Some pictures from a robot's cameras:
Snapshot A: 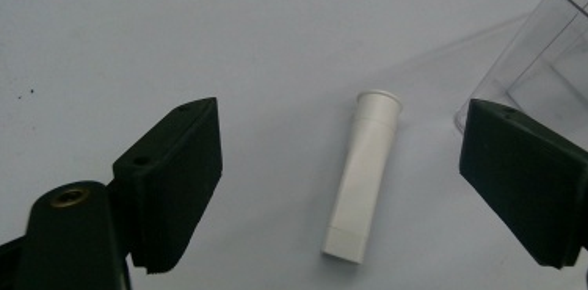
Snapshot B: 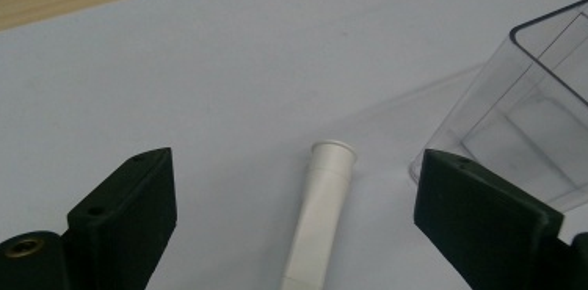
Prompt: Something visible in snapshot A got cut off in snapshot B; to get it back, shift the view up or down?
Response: Down

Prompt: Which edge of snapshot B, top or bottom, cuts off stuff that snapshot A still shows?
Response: Bottom

